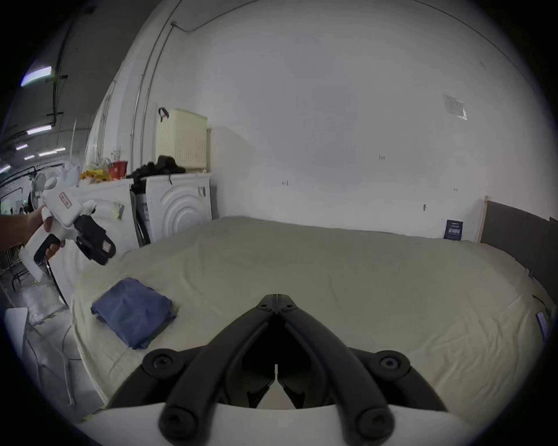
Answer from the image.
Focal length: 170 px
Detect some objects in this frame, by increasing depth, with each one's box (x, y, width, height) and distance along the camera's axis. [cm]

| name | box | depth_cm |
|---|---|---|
| black cloth | [126, 155, 60, 39] | 82.4 |
| white washing machine | [146, 173, 66, 70] | 92.9 |
| beige plastic basket | [156, 109, 51, 59] | 94.7 |

